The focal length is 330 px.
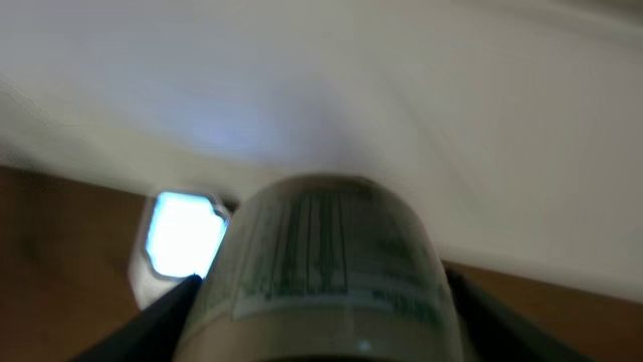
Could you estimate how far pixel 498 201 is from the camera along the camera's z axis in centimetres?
39.2

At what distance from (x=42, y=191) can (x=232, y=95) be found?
0.340 meters

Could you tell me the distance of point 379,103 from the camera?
30.4 centimetres

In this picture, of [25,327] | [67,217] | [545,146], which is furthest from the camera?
[67,217]

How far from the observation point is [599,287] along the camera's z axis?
0.519 meters

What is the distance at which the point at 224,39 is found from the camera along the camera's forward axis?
0.905ft

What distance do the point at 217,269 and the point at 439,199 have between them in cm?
36.9

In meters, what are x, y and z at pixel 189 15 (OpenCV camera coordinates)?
(-0.105, -0.134, 0.264)

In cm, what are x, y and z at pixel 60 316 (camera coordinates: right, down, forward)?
(-28.9, 15.3, 36.2)

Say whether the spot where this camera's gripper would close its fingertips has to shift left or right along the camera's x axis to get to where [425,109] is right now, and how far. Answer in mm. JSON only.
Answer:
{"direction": "right", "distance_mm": 100}

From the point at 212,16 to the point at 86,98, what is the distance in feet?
0.621

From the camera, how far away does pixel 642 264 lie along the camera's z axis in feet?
1.502

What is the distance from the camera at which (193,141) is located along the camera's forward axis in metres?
0.378

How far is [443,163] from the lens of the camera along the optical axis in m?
0.355

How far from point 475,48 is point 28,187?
1.876 feet

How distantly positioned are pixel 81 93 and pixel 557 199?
1.785 feet

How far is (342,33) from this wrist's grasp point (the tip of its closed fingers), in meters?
0.224

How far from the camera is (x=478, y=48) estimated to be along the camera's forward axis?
0.254m

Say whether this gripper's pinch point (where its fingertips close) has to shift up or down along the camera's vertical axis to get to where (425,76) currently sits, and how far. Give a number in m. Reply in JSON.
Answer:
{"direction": "up", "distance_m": 0.123}

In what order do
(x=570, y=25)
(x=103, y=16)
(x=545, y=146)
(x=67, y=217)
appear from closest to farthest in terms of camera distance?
(x=570, y=25) → (x=103, y=16) → (x=545, y=146) → (x=67, y=217)

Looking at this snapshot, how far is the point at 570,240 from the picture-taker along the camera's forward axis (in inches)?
17.14

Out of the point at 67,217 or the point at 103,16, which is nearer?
the point at 103,16

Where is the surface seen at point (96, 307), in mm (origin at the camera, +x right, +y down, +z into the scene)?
(-257, 148, 375)

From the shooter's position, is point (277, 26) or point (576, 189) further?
point (576, 189)

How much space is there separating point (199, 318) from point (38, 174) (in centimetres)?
54.6

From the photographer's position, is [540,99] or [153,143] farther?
[153,143]

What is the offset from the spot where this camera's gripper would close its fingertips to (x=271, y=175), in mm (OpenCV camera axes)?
(-58, -40, 312)
